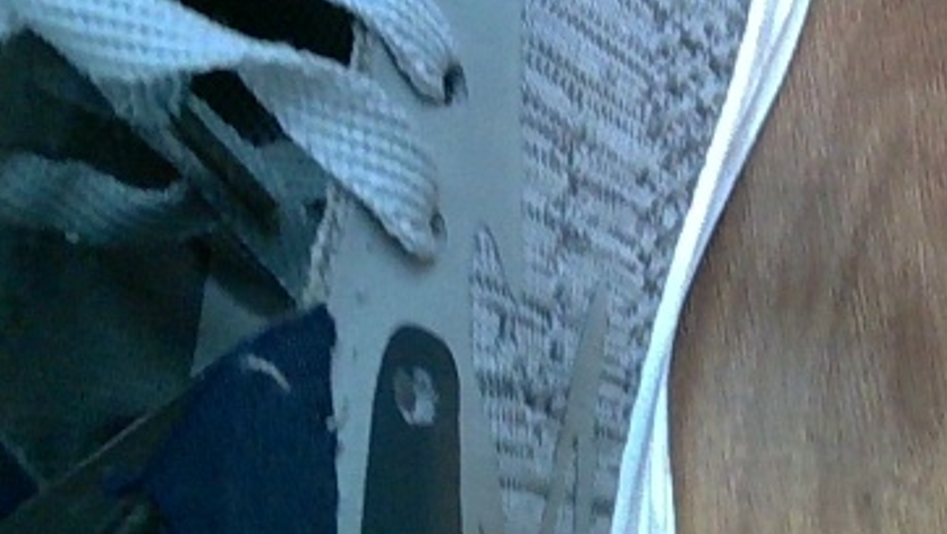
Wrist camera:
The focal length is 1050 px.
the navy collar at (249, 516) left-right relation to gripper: left
